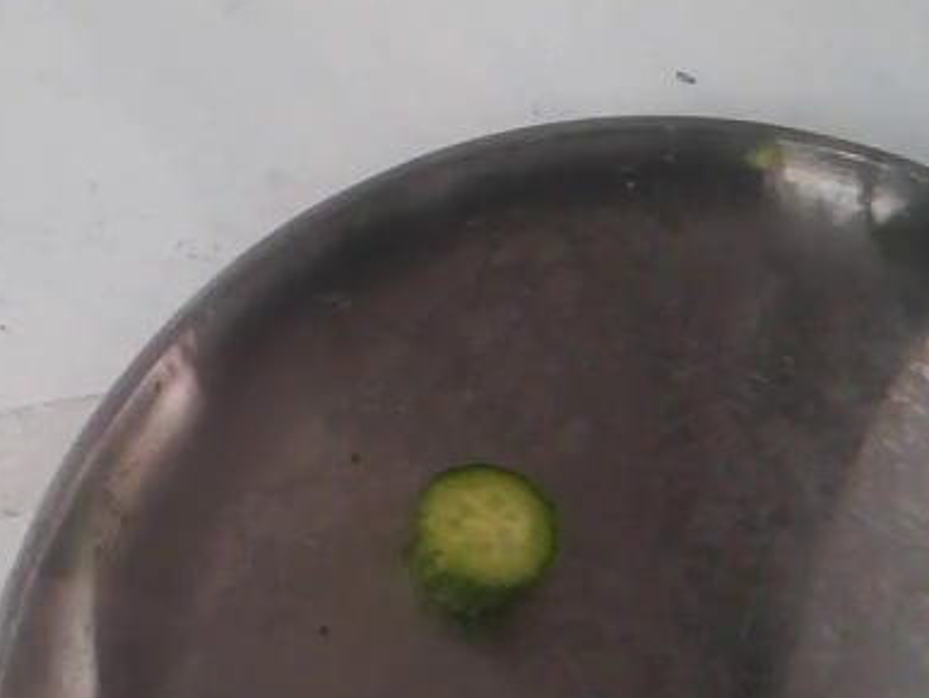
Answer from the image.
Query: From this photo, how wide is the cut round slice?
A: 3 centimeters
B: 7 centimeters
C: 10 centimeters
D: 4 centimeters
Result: A
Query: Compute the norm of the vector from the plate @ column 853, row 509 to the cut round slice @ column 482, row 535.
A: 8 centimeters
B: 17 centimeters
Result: A
